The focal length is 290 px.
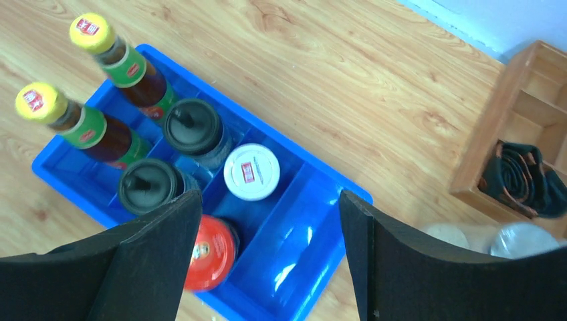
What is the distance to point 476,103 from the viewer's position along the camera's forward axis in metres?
0.450

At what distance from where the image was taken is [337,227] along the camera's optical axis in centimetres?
36.5

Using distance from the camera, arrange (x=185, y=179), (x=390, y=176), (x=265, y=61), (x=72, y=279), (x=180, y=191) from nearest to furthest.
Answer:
(x=72, y=279) < (x=180, y=191) < (x=185, y=179) < (x=390, y=176) < (x=265, y=61)

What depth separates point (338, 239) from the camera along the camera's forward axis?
32.7 centimetres

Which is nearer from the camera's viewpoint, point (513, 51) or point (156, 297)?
point (156, 297)

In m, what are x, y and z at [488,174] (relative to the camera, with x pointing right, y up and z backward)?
(0.266, -0.020, -0.364)

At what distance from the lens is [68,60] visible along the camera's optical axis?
0.439 m

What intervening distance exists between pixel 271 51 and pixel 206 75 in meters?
0.109

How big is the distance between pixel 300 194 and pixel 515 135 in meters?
0.345

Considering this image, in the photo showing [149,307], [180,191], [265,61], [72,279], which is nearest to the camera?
[72,279]

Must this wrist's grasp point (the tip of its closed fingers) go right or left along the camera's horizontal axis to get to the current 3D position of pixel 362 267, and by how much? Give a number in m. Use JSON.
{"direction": "right", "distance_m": 0.037}

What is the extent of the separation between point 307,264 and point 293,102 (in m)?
0.234

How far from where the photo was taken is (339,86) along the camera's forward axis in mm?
447

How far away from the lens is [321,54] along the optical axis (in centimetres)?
45.7

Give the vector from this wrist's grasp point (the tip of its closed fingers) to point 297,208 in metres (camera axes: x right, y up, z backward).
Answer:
(0.029, -0.050, -0.255)

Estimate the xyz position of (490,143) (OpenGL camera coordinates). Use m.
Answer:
(0.285, 0.021, -0.387)

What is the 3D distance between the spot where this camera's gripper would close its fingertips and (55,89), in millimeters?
206

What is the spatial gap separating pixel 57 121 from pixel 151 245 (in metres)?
0.210

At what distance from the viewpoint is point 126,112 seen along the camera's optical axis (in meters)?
0.393

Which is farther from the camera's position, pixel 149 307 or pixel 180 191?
pixel 180 191

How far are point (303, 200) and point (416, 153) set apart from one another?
18.6 cm

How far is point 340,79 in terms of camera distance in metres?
0.450

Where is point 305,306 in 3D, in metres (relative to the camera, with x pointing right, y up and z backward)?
(0.026, -0.155, -0.301)

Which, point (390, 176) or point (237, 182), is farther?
point (390, 176)

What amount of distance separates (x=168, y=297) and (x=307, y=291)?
0.236 meters

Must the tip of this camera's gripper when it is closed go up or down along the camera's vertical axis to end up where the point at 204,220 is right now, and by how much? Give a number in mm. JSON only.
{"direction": "down", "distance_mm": 37}

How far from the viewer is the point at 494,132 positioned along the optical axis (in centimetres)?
39.2
